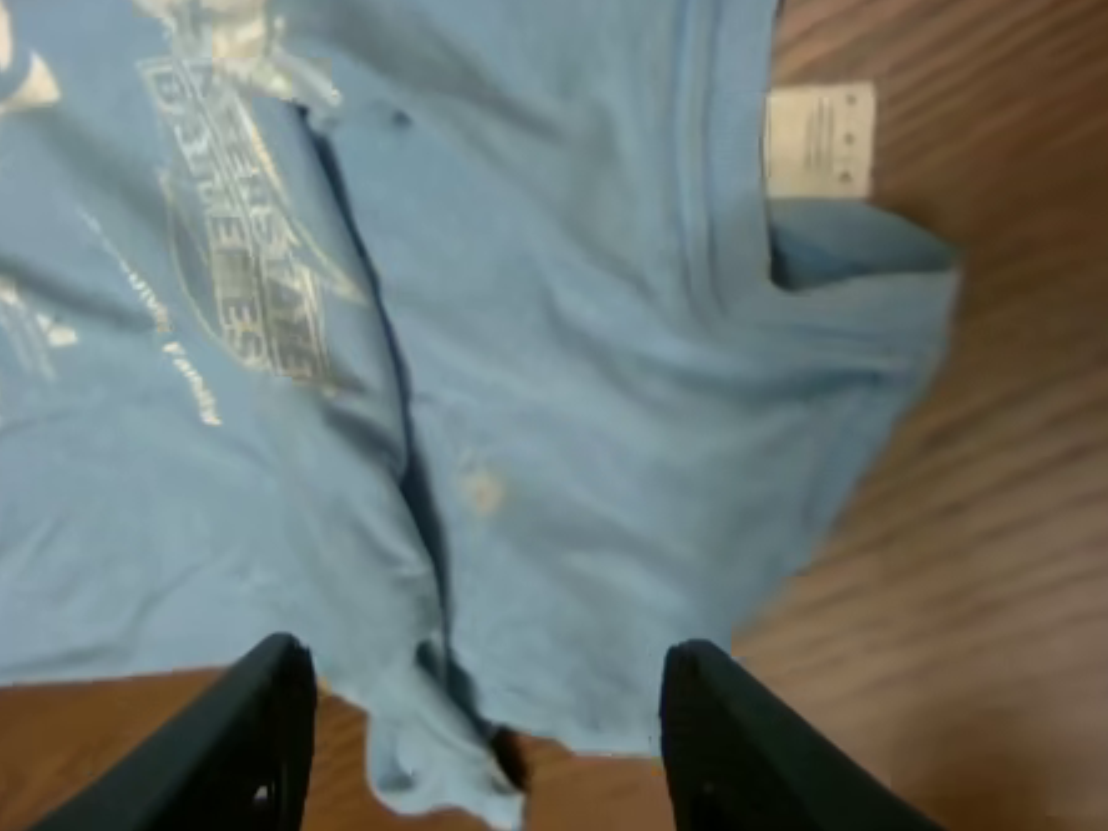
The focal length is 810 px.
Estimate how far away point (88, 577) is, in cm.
36.1
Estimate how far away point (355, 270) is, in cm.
25.6
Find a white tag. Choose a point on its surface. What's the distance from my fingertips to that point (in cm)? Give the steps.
Where the fingertips would meet: pixel (482, 680), depth ≈ 9.5 cm
White tag: pixel (822, 113), depth ≈ 19.3 cm
Forward = object depth - fingertip depth = 19.3 - 9.5 = 9.8 cm
Right of the fingertips ≈ 8.1 cm
Down from the fingertips ≈ -10.0 cm
Straight-line distance = √(forward² + right² + down²) = √(9.8² + 8.1² + (-10.0)²) = 16.2 cm
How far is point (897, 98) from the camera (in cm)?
18.6
